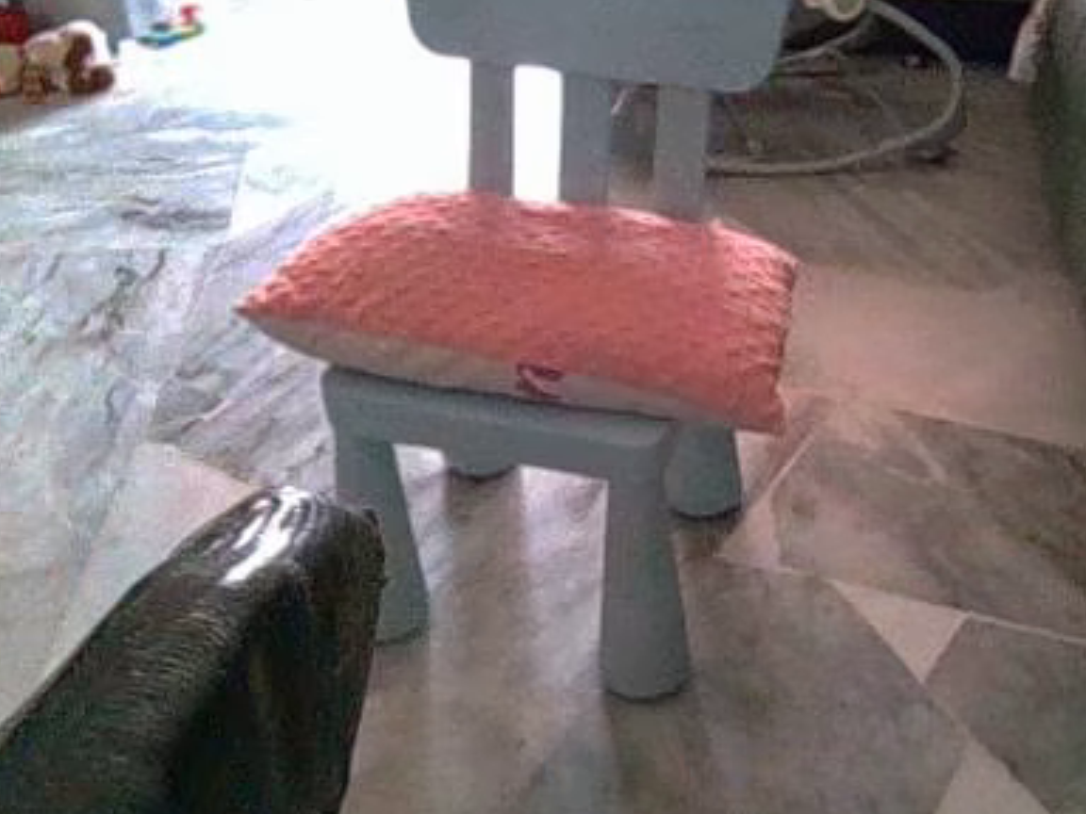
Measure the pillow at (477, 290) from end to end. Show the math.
Physical size ≈ 40.2 cm
Opposite edges: (284, 264), (783, 332)
Size in the image = √((783 − 284)² + (332 − 264)²) = 504 px
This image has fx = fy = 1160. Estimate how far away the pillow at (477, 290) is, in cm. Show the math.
Distance = focal length × physical size ÷ size in the image = 1160 × 40.2 ÷ 504 = 92.5 cm
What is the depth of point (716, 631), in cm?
110.7
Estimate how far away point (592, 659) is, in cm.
107.6
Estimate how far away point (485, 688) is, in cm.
104.6
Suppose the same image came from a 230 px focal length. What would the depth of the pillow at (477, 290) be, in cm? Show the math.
Distance = focal length × physical size ÷ size in the image = 230 × 40.2 ÷ 504 = 18.3 cm
